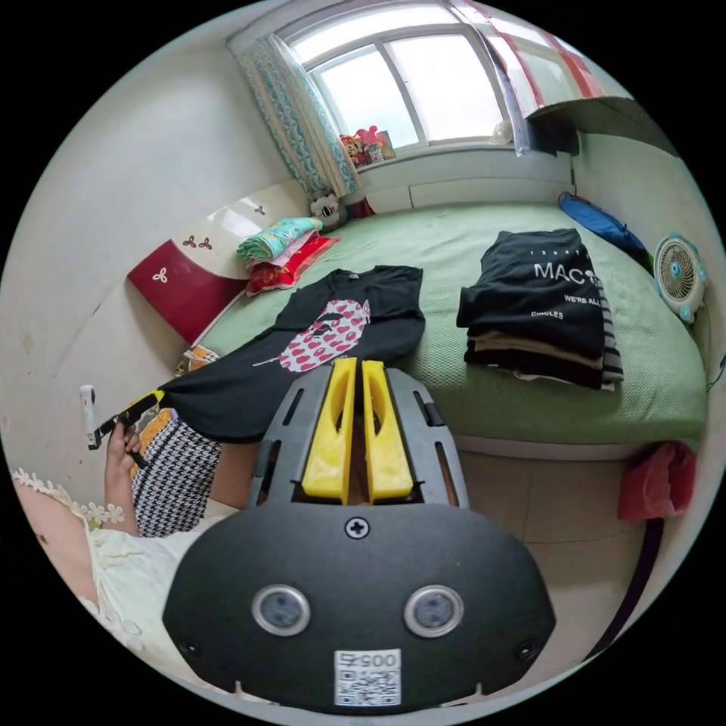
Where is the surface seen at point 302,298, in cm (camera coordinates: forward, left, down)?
(81.9, 26.3, -28.4)

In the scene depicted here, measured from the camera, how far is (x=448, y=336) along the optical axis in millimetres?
474

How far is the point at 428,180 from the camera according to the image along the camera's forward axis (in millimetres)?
1241

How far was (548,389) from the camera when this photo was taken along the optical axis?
1.035 feet

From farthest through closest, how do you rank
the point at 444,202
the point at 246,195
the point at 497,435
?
the point at 444,202 → the point at 246,195 → the point at 497,435

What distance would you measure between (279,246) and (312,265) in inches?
9.18

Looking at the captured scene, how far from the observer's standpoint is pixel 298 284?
1.046 meters

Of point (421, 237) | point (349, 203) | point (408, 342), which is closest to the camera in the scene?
point (408, 342)

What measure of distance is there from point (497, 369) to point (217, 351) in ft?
3.541

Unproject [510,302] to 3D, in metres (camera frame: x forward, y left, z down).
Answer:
(0.312, -0.254, -0.114)

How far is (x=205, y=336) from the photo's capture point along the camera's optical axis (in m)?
0.999

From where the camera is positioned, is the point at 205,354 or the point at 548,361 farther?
the point at 205,354

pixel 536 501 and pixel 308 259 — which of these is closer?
pixel 536 501

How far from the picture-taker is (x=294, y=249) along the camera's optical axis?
1154mm

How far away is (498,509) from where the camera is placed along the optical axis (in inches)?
22.05

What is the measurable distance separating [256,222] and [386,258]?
1095mm

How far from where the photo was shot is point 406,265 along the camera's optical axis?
0.766m

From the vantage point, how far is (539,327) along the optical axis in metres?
0.272

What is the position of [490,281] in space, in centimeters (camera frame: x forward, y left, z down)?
(35.6, -24.5, -16.9)

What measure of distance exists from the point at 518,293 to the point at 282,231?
4.309 ft

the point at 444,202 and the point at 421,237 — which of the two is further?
the point at 444,202

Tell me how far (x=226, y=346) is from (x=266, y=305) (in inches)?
11.76

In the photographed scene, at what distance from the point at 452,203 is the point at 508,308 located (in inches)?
63.27
